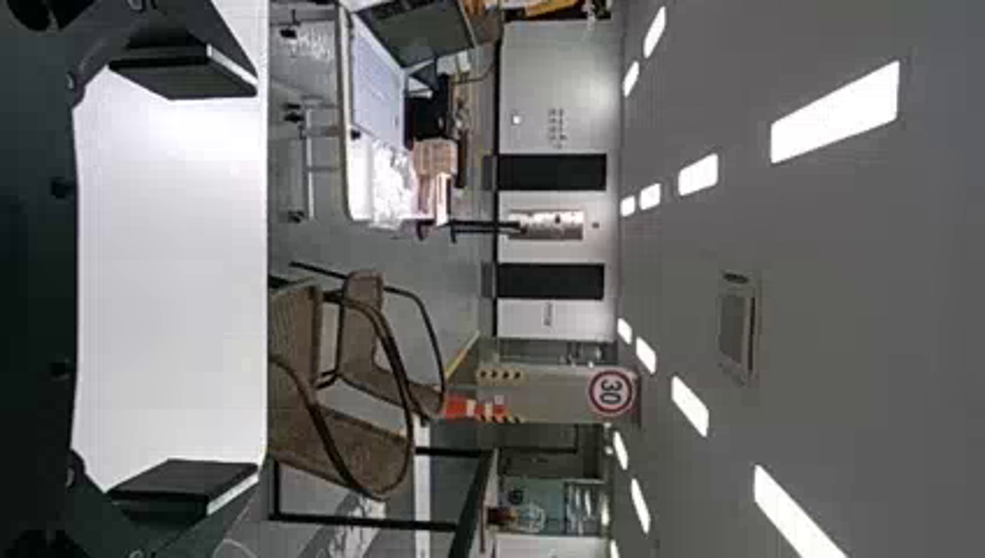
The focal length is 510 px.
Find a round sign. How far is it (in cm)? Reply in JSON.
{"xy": [609, 387], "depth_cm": 479.0}
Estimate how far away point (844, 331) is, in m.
2.608
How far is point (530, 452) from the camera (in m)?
9.410
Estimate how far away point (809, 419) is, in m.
2.936
